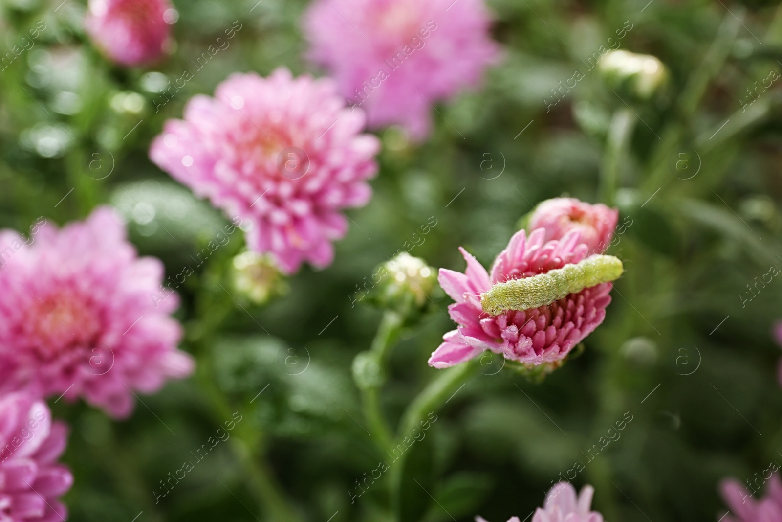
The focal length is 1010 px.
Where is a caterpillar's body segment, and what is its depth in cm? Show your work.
Position in the image: (551, 285)
Opposite edges: (481, 305), (620, 264)
Apparent size = sqrt((620 - 481)^2 + (305 - 264)^2) = 145 px
Actual size ≈ 2.4 cm
Distance = focal length * actual size / apparent size = 1010 * 2.4 / 145 = 16.7 cm
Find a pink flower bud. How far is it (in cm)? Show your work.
Position in the image: (576, 220)
Opposite edges: (532, 213), (613, 228)
Apparent size = sqrt((613 - 532)^2 + (228 - 213)^2) = 82 px
Actual size ≈ 1.5 cm
Distance = focal length * actual size / apparent size = 1010 * 1.5 / 82 = 18.5 cm
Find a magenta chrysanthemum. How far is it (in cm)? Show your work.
Position in the image: (274, 160)
Opposite edges: (185, 113), (363, 204)
Apparent size = sqrt((363 - 185)^2 + (204 - 113)^2) = 200 px
Actual size ≈ 4.4 cm
Distance = focal length * actual size / apparent size = 1010 * 4.4 / 200 = 22.2 cm
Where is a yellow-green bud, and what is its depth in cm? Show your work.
Position in the image: (404, 284)
Opposite edges: (371, 300), (435, 269)
Apparent size = sqrt((435 - 371)^2 + (300 - 269)^2) = 71 px
Actual size ≈ 1.4 cm
Distance = focal length * actual size / apparent size = 1010 * 1.4 / 71 = 19.9 cm
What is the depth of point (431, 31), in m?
0.310
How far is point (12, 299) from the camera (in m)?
0.220
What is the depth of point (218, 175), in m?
0.213
